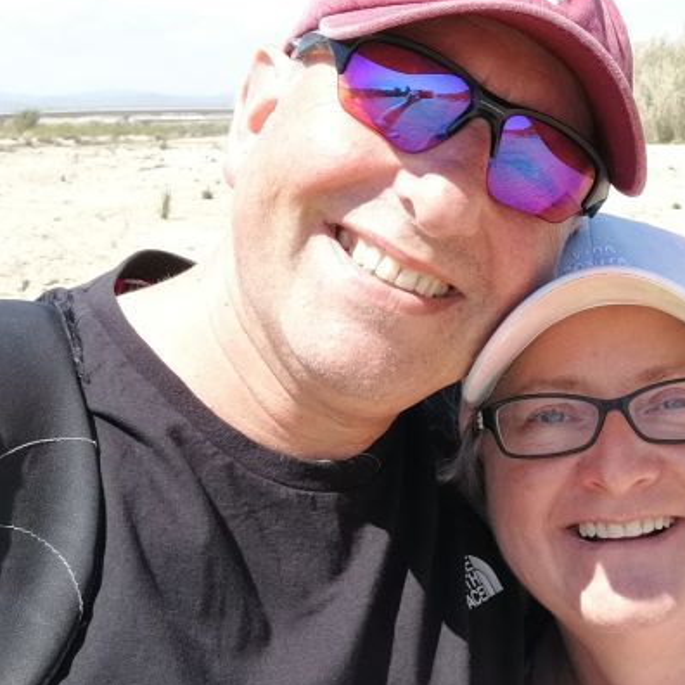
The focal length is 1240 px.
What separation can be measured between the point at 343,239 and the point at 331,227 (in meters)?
0.03

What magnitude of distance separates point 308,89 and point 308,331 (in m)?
0.39

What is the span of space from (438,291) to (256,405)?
12.9 inches

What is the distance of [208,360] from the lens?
6.30 ft

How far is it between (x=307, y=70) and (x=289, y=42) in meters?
0.08

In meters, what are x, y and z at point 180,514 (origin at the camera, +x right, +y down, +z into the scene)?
(-0.21, 0.23, 1.72)

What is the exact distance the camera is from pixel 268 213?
193cm

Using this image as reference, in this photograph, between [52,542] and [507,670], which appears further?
[507,670]

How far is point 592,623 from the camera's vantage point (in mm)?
1922

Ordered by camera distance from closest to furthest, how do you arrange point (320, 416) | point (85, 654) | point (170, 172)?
point (85, 654) < point (320, 416) < point (170, 172)

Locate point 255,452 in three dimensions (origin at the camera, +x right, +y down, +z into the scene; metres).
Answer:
(-0.12, 0.16, 1.82)

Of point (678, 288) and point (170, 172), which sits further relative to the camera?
point (170, 172)

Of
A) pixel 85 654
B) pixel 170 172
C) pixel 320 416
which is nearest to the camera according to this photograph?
pixel 85 654

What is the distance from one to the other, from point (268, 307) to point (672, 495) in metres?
0.69

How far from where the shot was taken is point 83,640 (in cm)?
160

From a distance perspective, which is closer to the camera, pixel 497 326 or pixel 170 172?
pixel 497 326

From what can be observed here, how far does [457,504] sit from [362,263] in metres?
0.48

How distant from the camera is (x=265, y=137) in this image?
6.50 ft

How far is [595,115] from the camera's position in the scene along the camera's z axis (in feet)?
6.50

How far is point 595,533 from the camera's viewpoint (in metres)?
1.94

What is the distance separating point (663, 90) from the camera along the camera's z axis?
2163 cm

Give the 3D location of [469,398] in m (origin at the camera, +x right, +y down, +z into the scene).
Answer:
(0.21, 0.09, 2.01)

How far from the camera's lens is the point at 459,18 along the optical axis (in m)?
1.88
